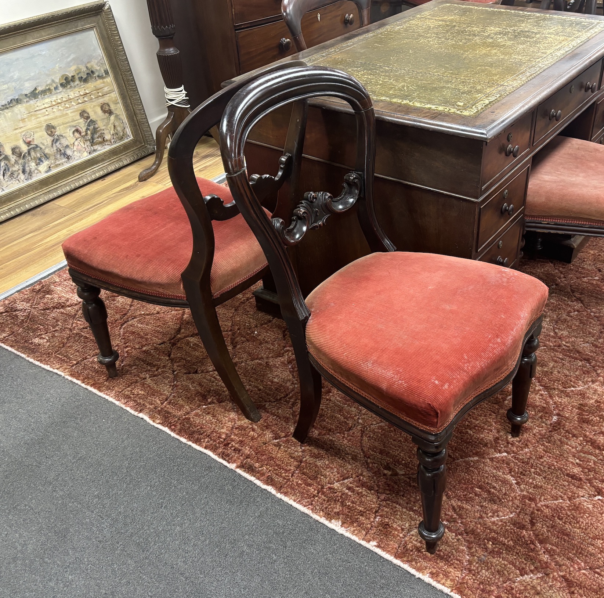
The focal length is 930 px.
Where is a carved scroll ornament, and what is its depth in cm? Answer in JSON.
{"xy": [318, 209], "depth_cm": 209.2}
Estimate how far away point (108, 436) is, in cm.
241.1
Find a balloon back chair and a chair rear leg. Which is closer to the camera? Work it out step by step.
Balloon back chair: at (384, 298), depth ≈ 203.0 cm
Chair rear leg: at (221, 357), depth ≈ 232.6 cm
Comparison: 203.0 < 232.6
Closer to the camera: balloon back chair
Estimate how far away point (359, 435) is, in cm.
234.6
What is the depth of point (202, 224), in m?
2.05
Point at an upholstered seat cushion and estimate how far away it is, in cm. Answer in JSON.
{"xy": [422, 329], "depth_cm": 193.1}
